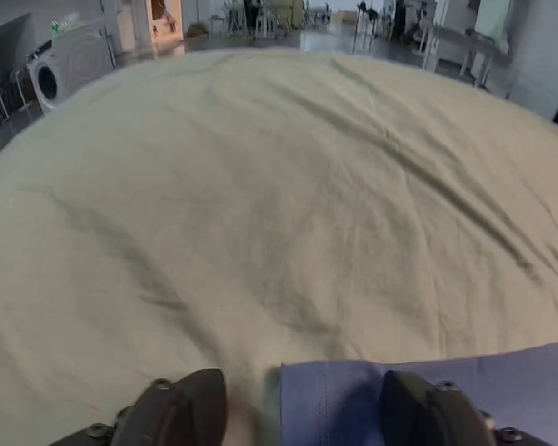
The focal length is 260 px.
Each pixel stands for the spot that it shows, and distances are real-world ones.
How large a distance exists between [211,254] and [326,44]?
4930 millimetres

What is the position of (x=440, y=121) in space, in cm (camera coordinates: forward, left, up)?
(29.8, -21.9, 15.0)

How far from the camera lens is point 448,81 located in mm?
544

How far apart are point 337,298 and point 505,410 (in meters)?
0.111

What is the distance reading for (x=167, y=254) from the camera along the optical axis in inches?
5.66

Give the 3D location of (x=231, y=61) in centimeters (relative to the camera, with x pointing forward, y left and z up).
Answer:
(52.6, 11.4, 37.6)

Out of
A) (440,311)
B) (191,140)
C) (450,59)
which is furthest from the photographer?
(450,59)

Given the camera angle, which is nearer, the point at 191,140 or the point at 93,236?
the point at 93,236

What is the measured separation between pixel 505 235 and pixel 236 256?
200 mm

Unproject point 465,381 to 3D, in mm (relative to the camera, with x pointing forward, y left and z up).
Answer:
(85, -89, -74)

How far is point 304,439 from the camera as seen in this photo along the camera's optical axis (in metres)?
0.076

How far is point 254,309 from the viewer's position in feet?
0.389

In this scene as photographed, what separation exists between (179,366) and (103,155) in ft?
0.823

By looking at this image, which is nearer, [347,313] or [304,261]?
[347,313]

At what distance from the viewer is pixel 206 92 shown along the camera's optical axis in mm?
351

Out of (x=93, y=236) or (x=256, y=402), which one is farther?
(x=93, y=236)

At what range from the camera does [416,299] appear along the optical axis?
11.8 cm

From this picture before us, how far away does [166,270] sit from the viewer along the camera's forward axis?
13.6cm

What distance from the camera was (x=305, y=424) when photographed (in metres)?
0.080

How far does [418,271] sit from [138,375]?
156 mm

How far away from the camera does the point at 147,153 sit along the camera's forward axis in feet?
0.755

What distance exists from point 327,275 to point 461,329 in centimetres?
7.9

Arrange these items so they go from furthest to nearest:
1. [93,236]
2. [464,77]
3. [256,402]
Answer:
[464,77] > [93,236] > [256,402]
